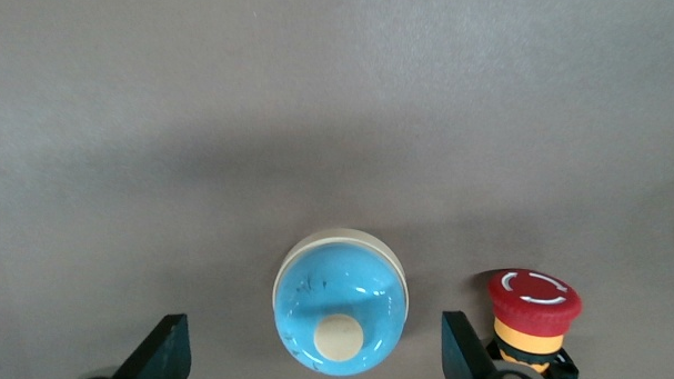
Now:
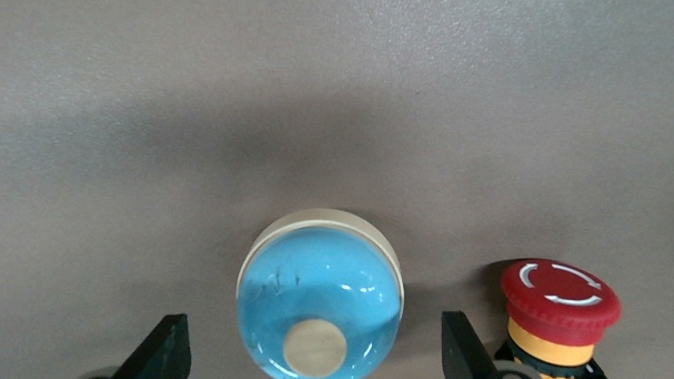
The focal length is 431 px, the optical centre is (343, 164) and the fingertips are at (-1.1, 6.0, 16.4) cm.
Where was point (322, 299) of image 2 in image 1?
[344, 300]
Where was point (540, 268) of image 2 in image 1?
[519, 276]
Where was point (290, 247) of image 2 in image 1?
[317, 259]
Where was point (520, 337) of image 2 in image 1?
[502, 331]
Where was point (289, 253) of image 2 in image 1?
[316, 264]
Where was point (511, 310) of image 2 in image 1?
[495, 310]
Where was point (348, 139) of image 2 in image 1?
[360, 172]
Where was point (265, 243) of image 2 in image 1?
[297, 256]
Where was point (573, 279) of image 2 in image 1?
[545, 284]
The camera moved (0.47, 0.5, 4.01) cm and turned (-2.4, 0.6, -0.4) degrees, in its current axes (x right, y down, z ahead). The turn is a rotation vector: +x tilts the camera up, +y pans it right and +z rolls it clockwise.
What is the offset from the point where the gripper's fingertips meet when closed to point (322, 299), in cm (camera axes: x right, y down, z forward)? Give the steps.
Match in image 1: (344, 300)
Lens distortion: small
Corrected for the turn = (344, 300) rotated by (2.4, -0.6, 0.4) degrees = (339, 280)
Parallax in y = 280 - 299 = -19 px
Pixels from centre = 280 - 164 = 116 px
Depth = (focal length * move down - pixels from centre * move ahead) / parallax = (431 * 0.5 - 116 * 4.01) / (-19) = (215.5 - 465.16) / (-19) = -249.66 / (-19) = 13.1 cm
Right of the camera = (x - centre x) * depth / focal length = (322 - 343) * 13.1 / 431 = -0.6 cm
Down from the camera = (y - centre y) * depth / focal length = (299 - 164) * 13.1 / 431 = 4.1 cm
From the fingertips = (right, down, depth) - fingertips = (-0.6, 4.1, 13.1) - (-1.1, 6.0, 16.4) = (0.5, -1.9, -3.3) cm
Is that point where the fingertips would close? no
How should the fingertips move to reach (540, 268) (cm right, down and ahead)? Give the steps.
Match in image 1: (519, 276)
Lens distortion: small
Corrected for the turn = (519, 276) rotated by (2.4, -0.6, 0.4) degrees = (511, 258)
Parallax in x = 511 - 540 = -29 px
Pixels from centre = 511 - 343 = 168 px
Depth = (focal length * move right - pixels from centre * move ahead) / parallax = (431 * 0.47 - 168 * 4.01) / (-29) = (202.57 - 673.68) / (-29) = -471.11 / (-29) = 16.2 cm
Right of the camera = (x - centre x) * depth / focal length = (540 - 343) * 16.2 / 431 = 7.4 cm
Down from the camera = (y - centre y) * depth / focal length = (268 - 164) * 16.2 / 431 = 3.9 cm
From the fingertips = (right, down, depth) - fingertips = (7.4, 3.9, 16.2) - (-1.1, 6.0, 16.4) = (8.5, -2.1, -0.2) cm
Is that point where the fingertips would close? no
